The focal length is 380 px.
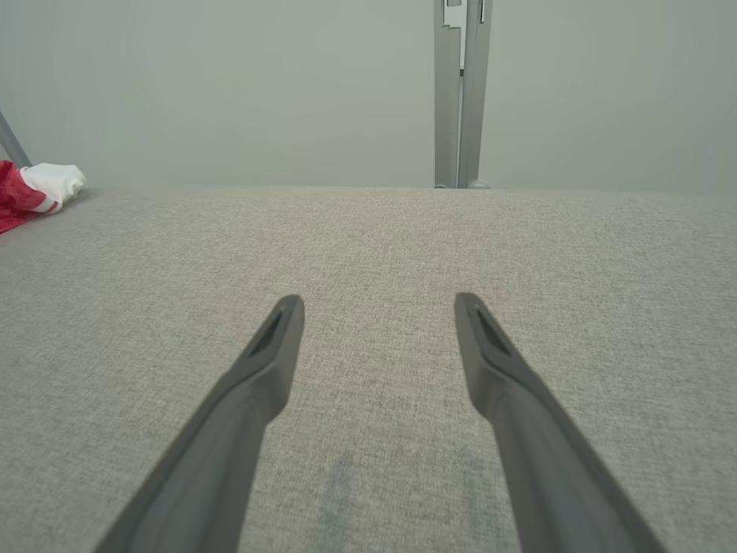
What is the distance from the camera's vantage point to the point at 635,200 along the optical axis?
0.29 metres

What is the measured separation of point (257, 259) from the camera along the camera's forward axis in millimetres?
250

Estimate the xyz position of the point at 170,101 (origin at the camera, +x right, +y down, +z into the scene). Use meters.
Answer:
(-0.331, -0.292, 0.618)

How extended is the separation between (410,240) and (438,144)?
1.122ft

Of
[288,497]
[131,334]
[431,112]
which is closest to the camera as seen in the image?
[288,497]

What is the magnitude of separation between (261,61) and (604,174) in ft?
1.67

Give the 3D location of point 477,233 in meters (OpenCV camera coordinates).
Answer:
(0.074, -0.029, 0.256)

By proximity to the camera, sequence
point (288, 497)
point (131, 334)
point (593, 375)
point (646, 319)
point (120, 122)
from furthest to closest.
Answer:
point (120, 122) → point (131, 334) → point (646, 319) → point (593, 375) → point (288, 497)

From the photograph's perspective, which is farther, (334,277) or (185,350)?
(334,277)

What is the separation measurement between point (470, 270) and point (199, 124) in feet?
1.93

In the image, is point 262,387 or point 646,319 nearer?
point 262,387

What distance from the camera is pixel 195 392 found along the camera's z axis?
0.17m

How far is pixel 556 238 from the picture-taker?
0.24 m

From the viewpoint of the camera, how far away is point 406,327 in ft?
0.62

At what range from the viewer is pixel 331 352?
0.18 meters

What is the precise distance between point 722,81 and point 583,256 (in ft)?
1.31

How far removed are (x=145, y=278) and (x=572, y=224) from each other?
0.948 feet

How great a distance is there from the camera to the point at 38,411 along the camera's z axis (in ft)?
0.56

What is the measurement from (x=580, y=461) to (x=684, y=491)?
0.10 m

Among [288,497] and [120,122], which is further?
[120,122]

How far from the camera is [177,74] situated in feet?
1.93

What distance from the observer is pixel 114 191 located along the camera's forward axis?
39.9cm

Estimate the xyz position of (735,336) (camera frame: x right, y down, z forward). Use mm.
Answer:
(168, 28, 170)
